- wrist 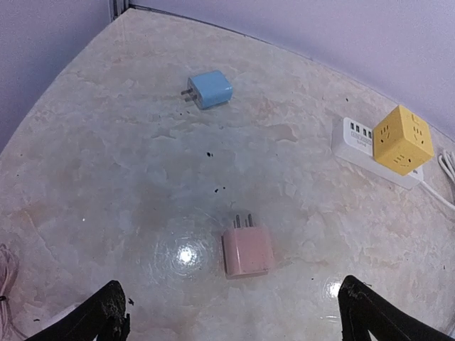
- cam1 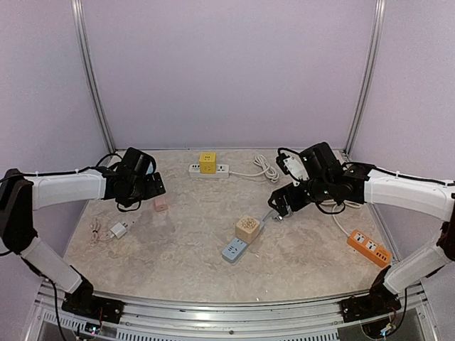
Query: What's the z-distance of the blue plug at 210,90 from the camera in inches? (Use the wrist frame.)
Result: roughly 11.4 in
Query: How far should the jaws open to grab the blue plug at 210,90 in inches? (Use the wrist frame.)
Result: roughly 2.1 in
